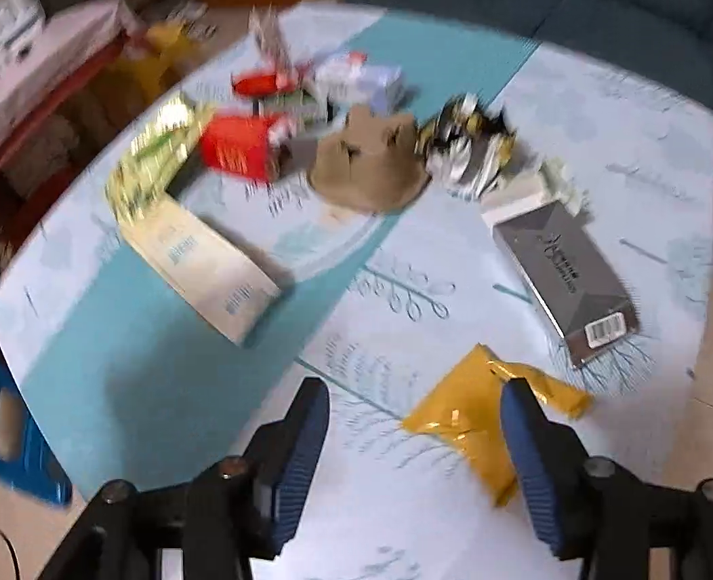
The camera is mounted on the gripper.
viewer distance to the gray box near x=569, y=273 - 237mm.
